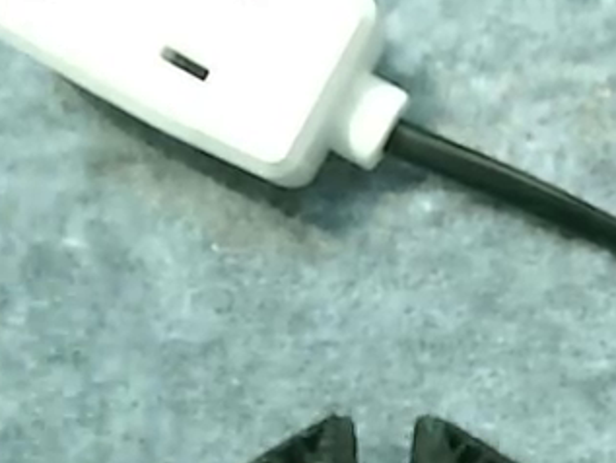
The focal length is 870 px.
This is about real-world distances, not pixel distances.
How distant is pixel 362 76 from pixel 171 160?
0.035 m

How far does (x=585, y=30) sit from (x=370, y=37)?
3.3 centimetres

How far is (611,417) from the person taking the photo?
120 millimetres

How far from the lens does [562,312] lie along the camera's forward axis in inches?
4.83

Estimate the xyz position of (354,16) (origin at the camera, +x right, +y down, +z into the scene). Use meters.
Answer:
(0.006, -0.027, 0.114)

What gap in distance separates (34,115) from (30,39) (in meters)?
0.024

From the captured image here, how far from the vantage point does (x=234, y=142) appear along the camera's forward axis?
115 millimetres

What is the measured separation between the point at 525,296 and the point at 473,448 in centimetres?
2.5

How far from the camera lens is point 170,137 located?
137 mm

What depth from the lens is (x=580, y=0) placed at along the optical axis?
125 mm

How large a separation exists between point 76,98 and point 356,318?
2.14 inches

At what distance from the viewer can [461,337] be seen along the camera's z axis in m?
0.126

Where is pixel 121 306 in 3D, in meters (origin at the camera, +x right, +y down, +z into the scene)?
(-0.028, 0.011, 0.137)

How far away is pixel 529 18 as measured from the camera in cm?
12.7

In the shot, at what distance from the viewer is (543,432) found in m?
0.122

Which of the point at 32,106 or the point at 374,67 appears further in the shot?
the point at 32,106

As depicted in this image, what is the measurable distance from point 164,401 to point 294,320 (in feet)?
0.077

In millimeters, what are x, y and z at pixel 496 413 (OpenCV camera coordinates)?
(27, 26, 124)

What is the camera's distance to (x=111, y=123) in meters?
0.139
